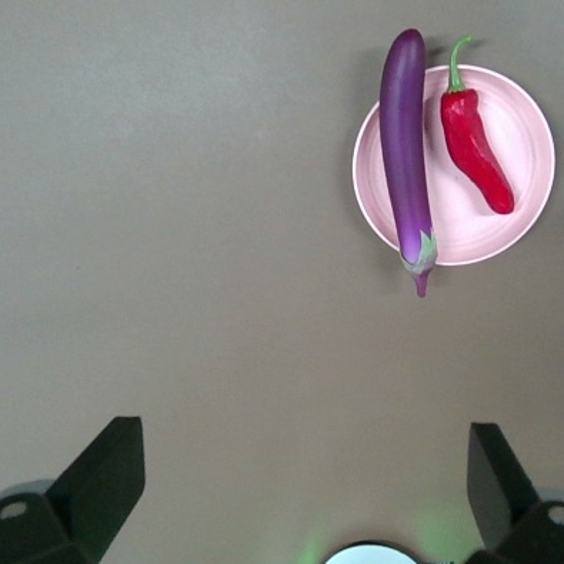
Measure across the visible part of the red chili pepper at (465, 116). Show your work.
Real size ~ 14.7 cm
Endpoints: (450, 58), (489, 204)
Size in the image = sqrt((489 - 450)**2 + (204 - 58)**2) = 151 px
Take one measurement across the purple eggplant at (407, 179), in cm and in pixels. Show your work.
Real size ~ 22.9 cm
Endpoints: (399, 36), (413, 277)
Size in the image = sqrt((413 - 399)**2 + (277 - 36)**2) = 241 px
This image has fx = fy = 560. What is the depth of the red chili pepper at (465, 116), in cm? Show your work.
Depth = focal length * real size / size in the image = 560 * 14.7 / 151 = 54.5 cm
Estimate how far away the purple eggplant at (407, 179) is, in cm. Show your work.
Depth = focal length * real size / size in the image = 560 * 22.9 / 241 = 53.2 cm
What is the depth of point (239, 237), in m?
0.610
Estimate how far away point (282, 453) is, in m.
0.678
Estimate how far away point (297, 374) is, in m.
0.649
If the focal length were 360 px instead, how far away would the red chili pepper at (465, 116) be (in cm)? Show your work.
Depth = focal length * real size / size in the image = 360 * 14.7 / 151 = 35.0 cm
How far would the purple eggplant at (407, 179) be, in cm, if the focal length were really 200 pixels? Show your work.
Depth = focal length * real size / size in the image = 200 * 22.9 / 241 = 19.0 cm
